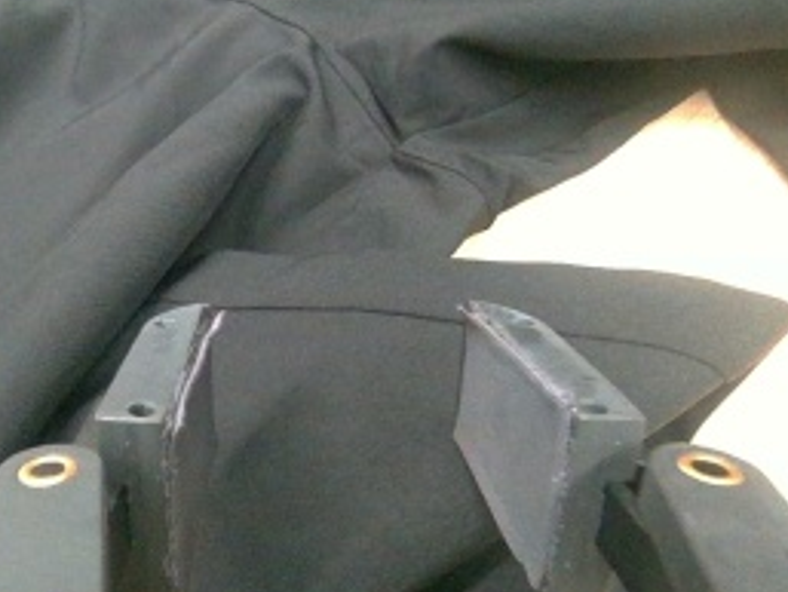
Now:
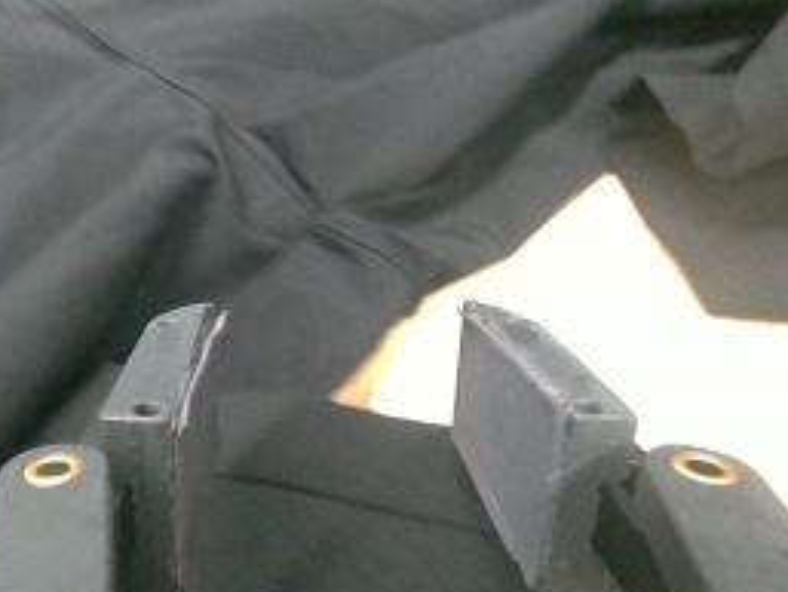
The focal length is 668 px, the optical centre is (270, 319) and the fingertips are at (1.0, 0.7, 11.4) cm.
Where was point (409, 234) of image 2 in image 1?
[485, 155]
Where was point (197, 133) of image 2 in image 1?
[296, 57]
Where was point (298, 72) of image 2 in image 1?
out of view
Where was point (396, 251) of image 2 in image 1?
[473, 171]
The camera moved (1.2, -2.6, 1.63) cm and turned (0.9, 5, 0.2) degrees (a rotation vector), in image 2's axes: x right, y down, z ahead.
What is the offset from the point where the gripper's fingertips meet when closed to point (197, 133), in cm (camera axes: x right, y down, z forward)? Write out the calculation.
Same point in image 1: (296, 57)
Lens distortion: small
Corrected for the turn = (296, 57) rotated by (-0.9, -5, -0.2) degrees = (237, 69)
Shift in y = 69 - 133 = -64 px
Pixels from centre = 69 - 319 = -250 px
Depth = (focal length * move down - pixels from centre * move ahead) / shift = (668 * (-2.6) - (-250) * 1.63) / (-64) = (-1736.8 - (-407.5)) / (-64) = -1329.3 / (-64) = 20.8 cm
Right of the camera = (x - centre x) * depth / focal length = (197 - 270) * 20.8 / 668 = -2.3 cm
Down from the camera = (y - centre y) * depth / focal length = (133 - 319) * 20.8 / 668 = -5.8 cm
Offset = (right, down, depth) - fingertips = (-2.3, -5.8, 20.8) - (1.0, 0.7, 11.4) = (-3.3, -6.5, 9.4) cm
Between the fingers? no
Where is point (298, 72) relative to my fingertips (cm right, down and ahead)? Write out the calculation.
Same point in image 1: out of view, so can't triangulate
Depth ≈ 22.3 cm
Right of the camera = (x - centre x) * depth / focal length = (298 - 270) * 22.3 / 668 = 0.9 cm
Down from the camera = (y - centre y) * depth / focal length = (72 - 319) * 22.3 / 668 = -8.2 cm
Offset = (right, down, depth) - fingertips = (0.9, -8.2, 22.3) - (1.0, 0.7, 11.4) = (-0.1, -8.9, 10.9) cm
Between the fingers? no
